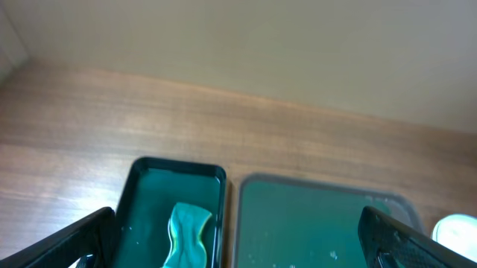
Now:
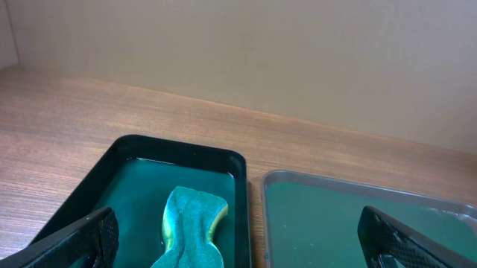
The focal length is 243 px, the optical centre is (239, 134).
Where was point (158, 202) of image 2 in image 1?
[165, 207]
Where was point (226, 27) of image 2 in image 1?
[213, 30]
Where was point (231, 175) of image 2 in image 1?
[217, 179]
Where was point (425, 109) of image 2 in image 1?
[402, 96]
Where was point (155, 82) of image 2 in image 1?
[154, 72]
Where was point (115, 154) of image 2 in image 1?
[133, 173]
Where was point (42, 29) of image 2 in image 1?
[42, 31]
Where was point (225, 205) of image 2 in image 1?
[209, 215]
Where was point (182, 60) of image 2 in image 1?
[176, 56]
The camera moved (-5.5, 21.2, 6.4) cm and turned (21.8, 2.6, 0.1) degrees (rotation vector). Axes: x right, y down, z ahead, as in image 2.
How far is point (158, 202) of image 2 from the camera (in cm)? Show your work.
Match in image 1: (165, 207)
Lens distortion: small
Without the rotation = (165, 207) rotated by (-21.8, -2.6, -0.1) degrees = (134, 330)
Parallax in y = 330 - 202 = 128 px
Pixels from centre = 330 - 134 = 196 px
Depth = (focal length * move down - pixels from centre * move ahead) / parallax = (243 * 21.2 - 196 * 6.4) / 128 = (5151.6 - 1254.4) / 128 = 3897.2 / 128 = 30.4 cm
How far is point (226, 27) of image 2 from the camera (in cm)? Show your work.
Match in image 1: (213, 30)
Lens distortion: small
Without the rotation = (213, 30) rotated by (-21.8, -2.6, -0.1) degrees = (204, 128)
Parallax in y = 128 - 27 = 101 px
Pixels from centre = 128 - 134 = -6 px
Depth = (focal length * move down - pixels from centre * move ahead) / parallax = (243 * 21.2 - (-6) * 6.4) / 101 = (5151.6 - (-38.4)) / 101 = 5190 / 101 = 51.4 cm
